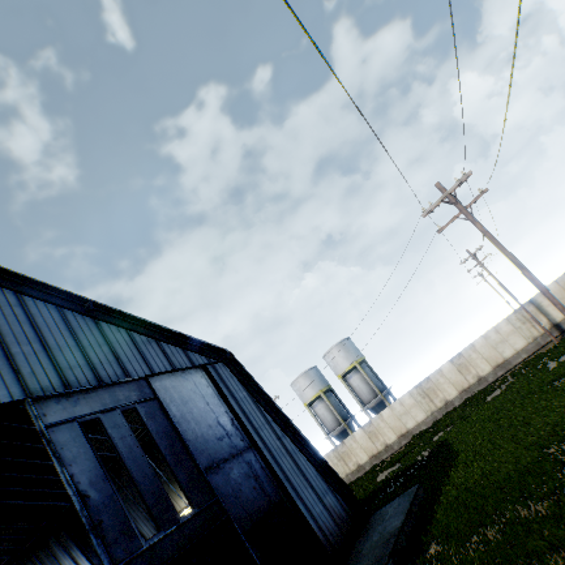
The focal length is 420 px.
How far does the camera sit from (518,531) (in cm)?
1034

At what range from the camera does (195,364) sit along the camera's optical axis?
19919 millimetres

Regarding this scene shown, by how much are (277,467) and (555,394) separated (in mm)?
12797

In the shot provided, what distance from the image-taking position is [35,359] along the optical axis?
1416cm

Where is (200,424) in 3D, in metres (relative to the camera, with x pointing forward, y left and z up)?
(17.23, 3.37, -5.95)

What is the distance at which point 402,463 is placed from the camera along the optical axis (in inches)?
1167

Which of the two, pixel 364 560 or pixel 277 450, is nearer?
pixel 364 560

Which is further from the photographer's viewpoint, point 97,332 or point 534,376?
point 534,376

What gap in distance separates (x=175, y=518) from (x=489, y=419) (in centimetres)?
1750

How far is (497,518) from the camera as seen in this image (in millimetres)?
11362

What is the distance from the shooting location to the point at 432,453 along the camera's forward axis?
2632 centimetres

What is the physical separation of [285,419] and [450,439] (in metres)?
11.5

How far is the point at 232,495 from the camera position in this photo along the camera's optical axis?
51.5ft

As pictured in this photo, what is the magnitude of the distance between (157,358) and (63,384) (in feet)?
15.1

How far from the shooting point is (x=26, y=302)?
15.6 metres

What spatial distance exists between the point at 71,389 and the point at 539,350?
35026 millimetres

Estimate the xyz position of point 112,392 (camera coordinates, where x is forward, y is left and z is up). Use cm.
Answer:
(1515, 605, -399)

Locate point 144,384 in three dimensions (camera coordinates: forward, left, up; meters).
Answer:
(16.48, 5.38, -4.05)

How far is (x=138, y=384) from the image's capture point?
641 inches

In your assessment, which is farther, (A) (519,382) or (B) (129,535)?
(A) (519,382)

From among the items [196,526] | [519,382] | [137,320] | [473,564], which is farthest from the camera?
[519,382]

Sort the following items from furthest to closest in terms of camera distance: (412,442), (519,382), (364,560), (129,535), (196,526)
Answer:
(412,442), (519,382), (364,560), (196,526), (129,535)

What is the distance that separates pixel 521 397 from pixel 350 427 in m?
28.4
